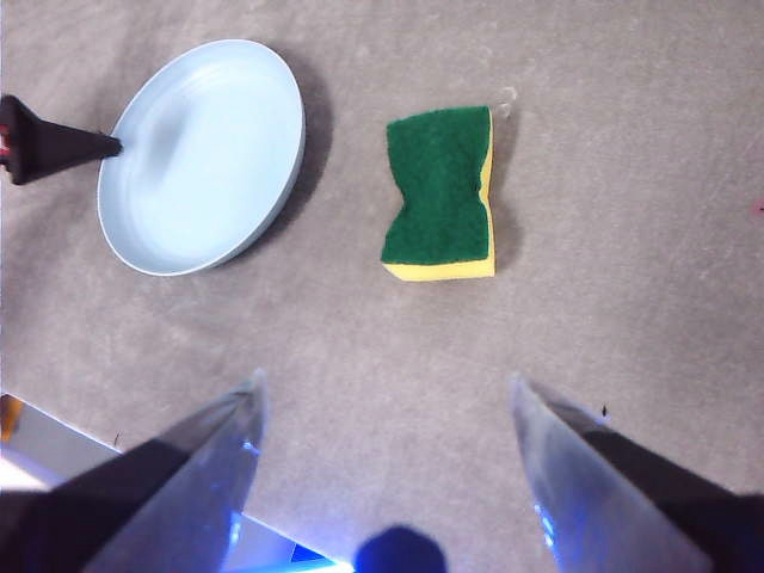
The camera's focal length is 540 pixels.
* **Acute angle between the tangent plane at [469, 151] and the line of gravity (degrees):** 62
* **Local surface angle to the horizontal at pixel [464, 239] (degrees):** 6
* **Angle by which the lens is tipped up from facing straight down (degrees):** 28
